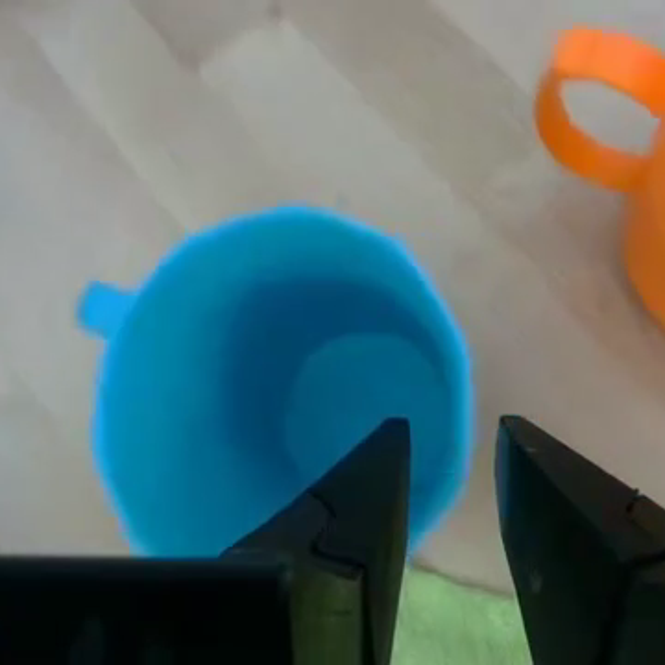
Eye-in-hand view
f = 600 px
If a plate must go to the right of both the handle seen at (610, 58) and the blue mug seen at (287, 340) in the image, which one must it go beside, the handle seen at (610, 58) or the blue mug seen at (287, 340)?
the handle
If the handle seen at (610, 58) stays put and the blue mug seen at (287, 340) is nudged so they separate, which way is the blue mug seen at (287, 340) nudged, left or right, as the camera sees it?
left
